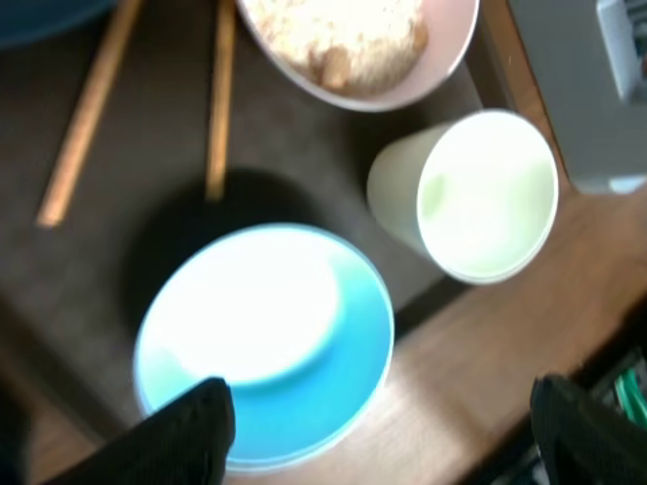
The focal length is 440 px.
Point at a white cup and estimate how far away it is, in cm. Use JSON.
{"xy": [464, 179], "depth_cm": 25.7}
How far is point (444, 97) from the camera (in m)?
0.27
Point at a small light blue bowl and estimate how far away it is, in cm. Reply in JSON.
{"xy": [299, 406], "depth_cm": 24.2}
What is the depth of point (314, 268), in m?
0.24
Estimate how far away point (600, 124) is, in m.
0.28
